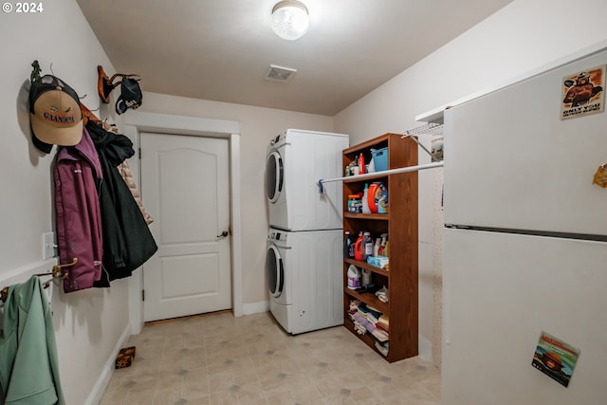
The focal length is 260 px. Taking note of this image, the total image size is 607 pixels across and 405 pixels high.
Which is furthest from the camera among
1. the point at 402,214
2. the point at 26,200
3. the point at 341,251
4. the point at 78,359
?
the point at 341,251

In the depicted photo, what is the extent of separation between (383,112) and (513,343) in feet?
7.04

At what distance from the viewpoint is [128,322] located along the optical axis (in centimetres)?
253

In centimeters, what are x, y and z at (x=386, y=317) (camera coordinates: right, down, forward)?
(69, 95, 215)

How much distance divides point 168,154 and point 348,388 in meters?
2.79

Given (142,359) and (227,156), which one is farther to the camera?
(227,156)

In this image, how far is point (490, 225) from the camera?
1008 millimetres

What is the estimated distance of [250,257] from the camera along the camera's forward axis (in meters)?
3.08

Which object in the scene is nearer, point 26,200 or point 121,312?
point 26,200

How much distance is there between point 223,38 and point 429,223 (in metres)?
2.08

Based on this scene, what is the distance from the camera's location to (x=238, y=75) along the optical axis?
7.73 feet

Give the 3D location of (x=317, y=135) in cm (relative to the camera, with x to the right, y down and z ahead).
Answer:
(14, -68, 263)

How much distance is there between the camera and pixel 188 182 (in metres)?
2.95

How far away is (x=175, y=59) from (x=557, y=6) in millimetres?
2456

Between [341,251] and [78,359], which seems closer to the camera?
[78,359]

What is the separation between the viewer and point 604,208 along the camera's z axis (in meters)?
0.72

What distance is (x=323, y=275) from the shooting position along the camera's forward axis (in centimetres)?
265

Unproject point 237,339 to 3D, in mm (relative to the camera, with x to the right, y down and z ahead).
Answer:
(-630, 1305, 2479)

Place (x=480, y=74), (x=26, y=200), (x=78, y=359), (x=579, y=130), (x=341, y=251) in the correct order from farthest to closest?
(x=341, y=251) > (x=480, y=74) > (x=78, y=359) > (x=26, y=200) > (x=579, y=130)

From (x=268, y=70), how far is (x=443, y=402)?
8.27 feet

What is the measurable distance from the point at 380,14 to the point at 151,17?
4.67ft

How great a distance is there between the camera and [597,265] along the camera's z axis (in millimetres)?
733

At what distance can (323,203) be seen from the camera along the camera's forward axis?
267 centimetres
